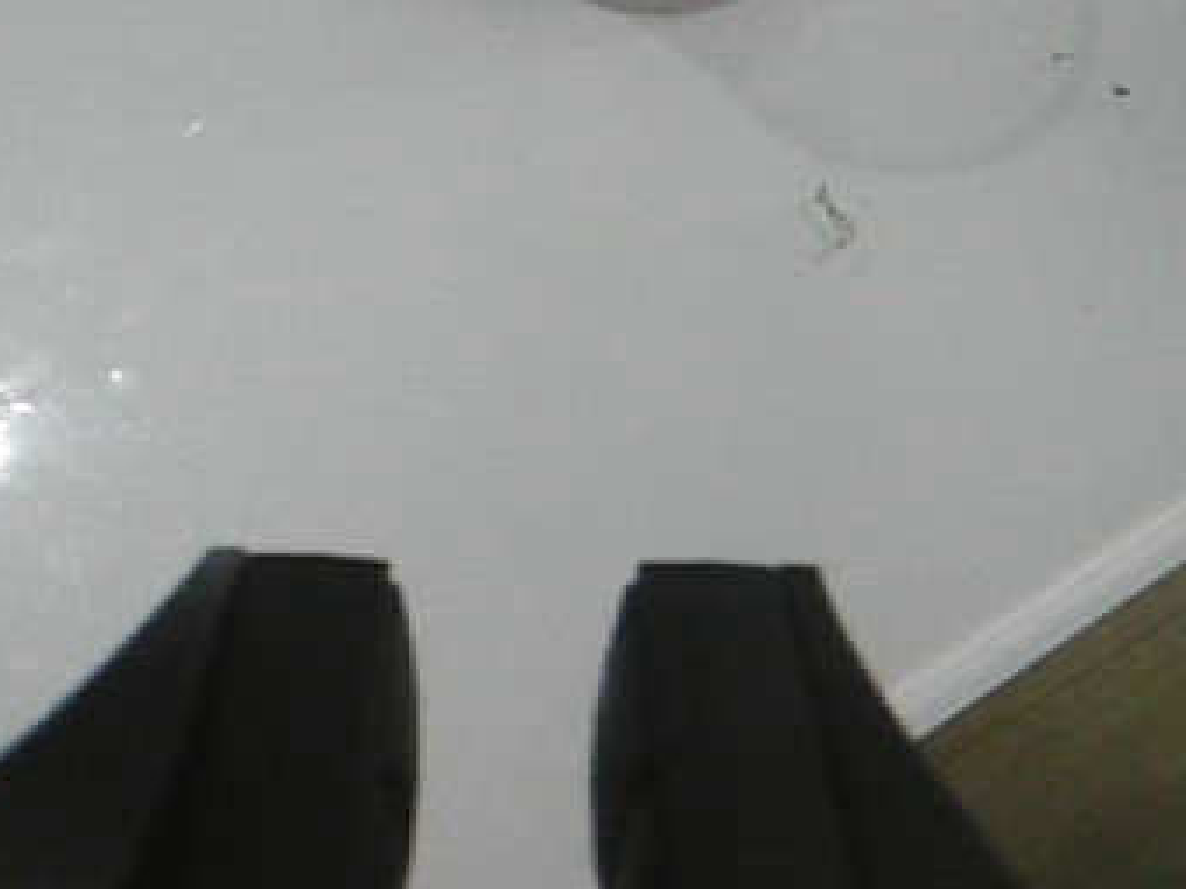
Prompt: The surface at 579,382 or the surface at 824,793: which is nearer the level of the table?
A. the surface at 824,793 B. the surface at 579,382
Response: B. the surface at 579,382

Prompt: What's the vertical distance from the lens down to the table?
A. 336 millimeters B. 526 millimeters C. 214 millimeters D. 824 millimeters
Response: A. 336 millimeters

